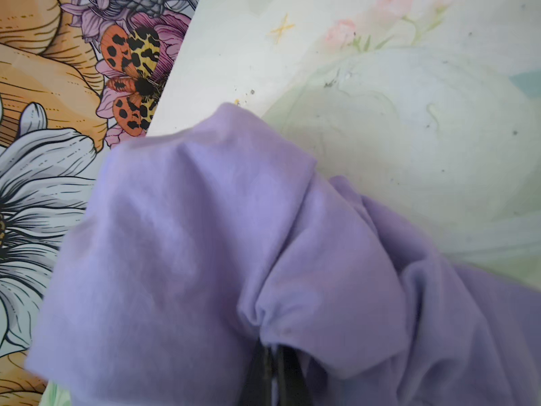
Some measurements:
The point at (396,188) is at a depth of 12.6 centimetres.
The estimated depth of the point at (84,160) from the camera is 33.8 centimetres.
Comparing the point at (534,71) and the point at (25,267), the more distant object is the point at (25,267).
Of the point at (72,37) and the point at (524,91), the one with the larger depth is the point at (72,37).
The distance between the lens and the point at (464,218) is 10.6 centimetres.
